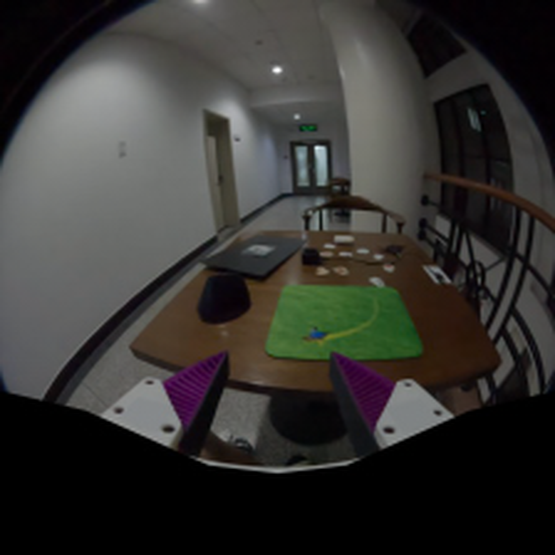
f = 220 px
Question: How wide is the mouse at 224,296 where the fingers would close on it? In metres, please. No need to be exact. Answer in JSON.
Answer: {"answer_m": 0.10}

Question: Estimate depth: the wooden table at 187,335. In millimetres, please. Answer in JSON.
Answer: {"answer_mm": 360}

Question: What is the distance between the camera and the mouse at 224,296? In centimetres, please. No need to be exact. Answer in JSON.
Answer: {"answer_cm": 40}

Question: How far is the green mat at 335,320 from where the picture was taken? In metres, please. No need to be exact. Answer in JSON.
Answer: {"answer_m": 0.37}

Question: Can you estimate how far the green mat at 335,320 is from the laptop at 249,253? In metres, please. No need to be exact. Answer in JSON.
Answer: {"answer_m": 0.37}

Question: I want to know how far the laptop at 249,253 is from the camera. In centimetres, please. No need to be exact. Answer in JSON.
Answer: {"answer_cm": 65}

